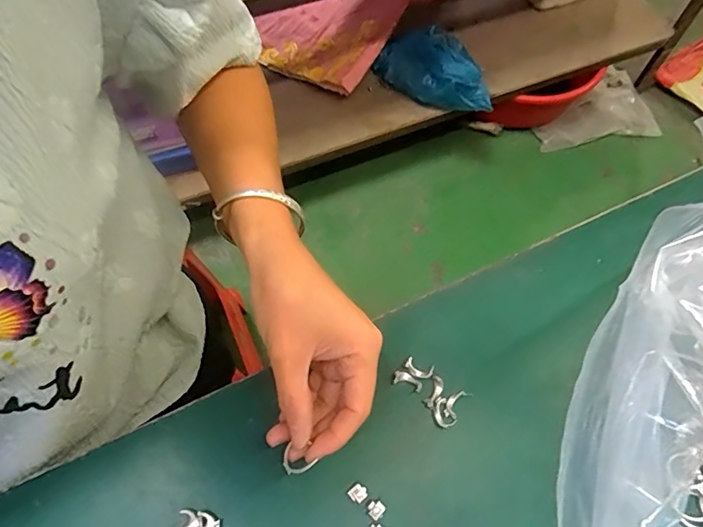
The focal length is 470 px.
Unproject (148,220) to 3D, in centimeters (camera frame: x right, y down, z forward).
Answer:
(-14.6, -3.1, 34.2)

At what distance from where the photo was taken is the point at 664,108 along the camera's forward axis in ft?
4.432

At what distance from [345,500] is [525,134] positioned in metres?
1.244

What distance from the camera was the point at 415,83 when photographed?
1078 millimetres

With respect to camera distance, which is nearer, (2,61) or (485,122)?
(2,61)

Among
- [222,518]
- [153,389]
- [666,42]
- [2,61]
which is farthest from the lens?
[666,42]

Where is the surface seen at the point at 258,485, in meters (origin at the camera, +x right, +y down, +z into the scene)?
(-0.055, 0.132, 0.282)

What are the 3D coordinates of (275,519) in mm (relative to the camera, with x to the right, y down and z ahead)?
(-44, 147, 273)

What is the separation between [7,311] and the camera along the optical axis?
0.611 ft

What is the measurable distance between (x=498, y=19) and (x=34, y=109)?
1242 millimetres

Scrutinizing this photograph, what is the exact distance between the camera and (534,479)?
292mm

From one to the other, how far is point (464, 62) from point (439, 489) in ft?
3.150

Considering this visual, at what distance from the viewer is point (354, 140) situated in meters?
1.086

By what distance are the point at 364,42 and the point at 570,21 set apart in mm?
570

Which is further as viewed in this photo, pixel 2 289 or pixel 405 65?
pixel 405 65

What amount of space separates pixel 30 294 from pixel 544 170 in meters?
1.314

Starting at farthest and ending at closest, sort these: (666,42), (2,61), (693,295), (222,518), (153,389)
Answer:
1. (666,42)
2. (153,389)
3. (222,518)
4. (693,295)
5. (2,61)

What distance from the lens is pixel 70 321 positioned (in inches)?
8.86

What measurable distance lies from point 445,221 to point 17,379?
3.694ft

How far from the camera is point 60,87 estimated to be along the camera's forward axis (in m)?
0.196

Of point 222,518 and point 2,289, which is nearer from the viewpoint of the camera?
point 2,289

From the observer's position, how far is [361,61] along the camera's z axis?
104.8 cm

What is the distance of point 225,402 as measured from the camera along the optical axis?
0.993ft
